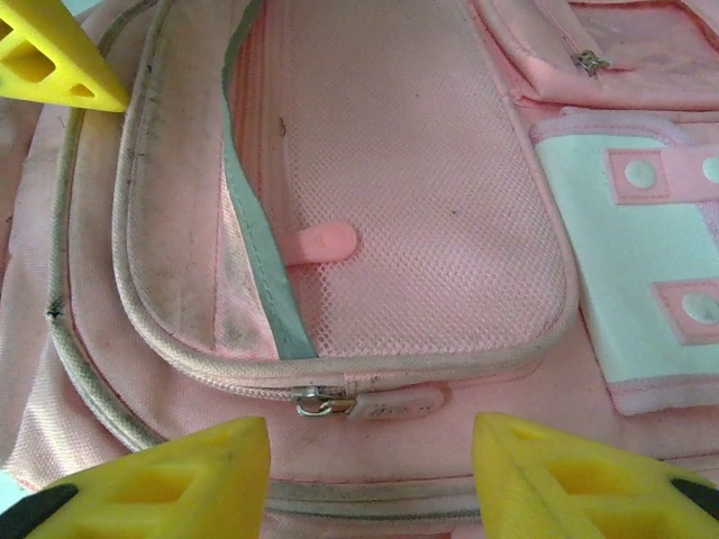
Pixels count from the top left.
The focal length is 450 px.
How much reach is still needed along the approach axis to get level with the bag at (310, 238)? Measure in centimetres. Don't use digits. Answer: six centimetres
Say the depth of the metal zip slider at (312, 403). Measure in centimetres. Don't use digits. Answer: twelve centimetres
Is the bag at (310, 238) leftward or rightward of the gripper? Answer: left
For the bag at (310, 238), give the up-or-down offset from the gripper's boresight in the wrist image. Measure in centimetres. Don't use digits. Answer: up two centimetres
